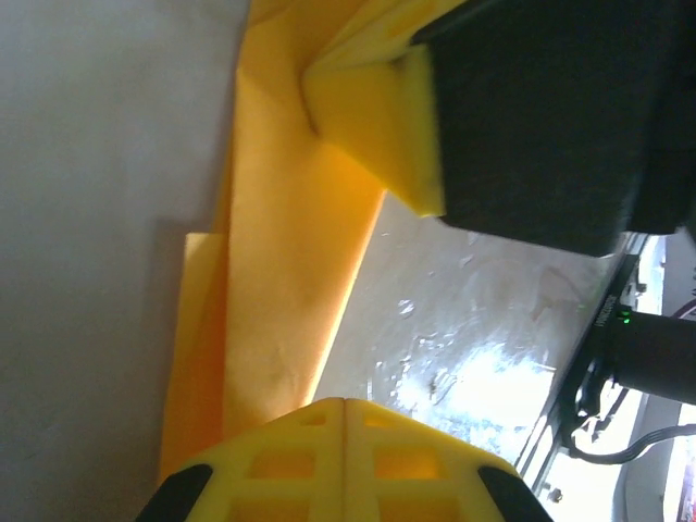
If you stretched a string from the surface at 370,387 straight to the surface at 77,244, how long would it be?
About 89 mm, straight-line.
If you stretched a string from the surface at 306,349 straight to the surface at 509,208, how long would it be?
About 58 mm, straight-line.
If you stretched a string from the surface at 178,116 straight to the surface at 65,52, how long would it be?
About 19 mm, straight-line.
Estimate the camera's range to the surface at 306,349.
Its depth is about 107 mm.
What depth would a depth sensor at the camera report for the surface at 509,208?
Roughly 81 mm.
